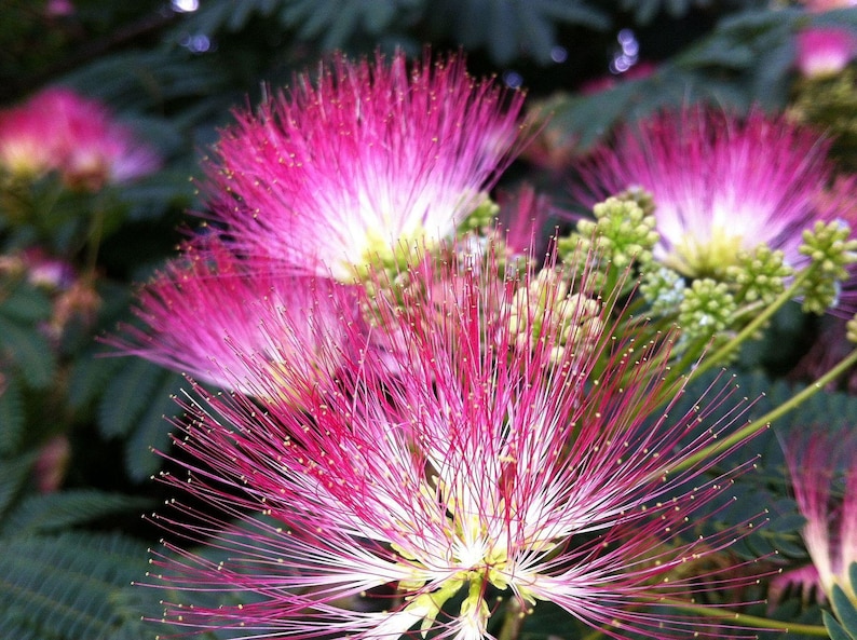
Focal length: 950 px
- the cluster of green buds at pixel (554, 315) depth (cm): 12
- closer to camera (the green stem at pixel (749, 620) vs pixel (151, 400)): green stem at pixel (749, 620)
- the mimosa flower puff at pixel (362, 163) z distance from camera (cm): 14
